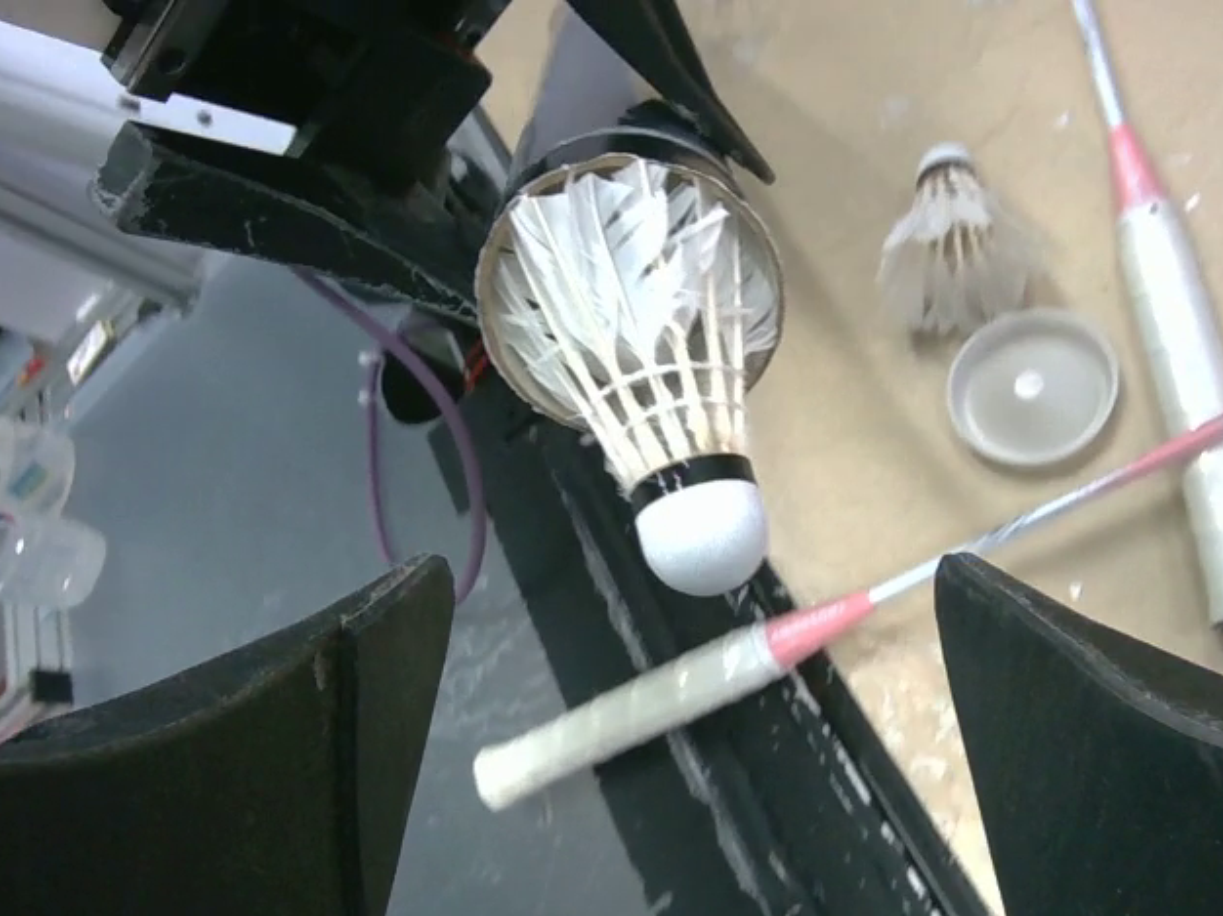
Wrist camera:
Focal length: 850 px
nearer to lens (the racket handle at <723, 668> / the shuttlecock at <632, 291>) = the shuttlecock
